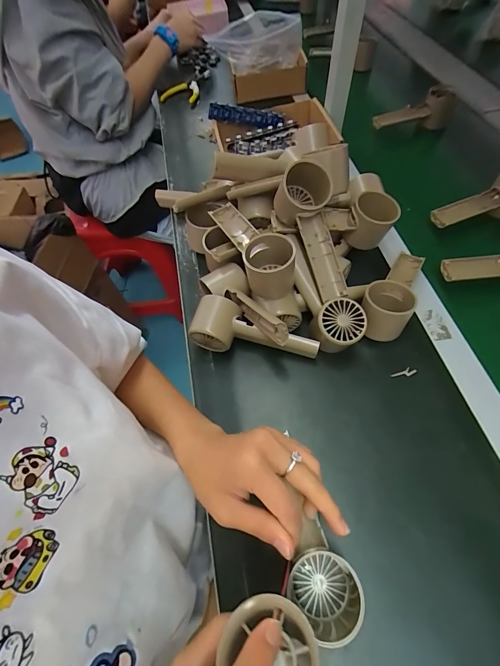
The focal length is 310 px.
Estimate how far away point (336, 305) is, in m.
0.348
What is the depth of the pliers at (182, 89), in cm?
74.6
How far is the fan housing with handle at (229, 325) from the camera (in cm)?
38.1
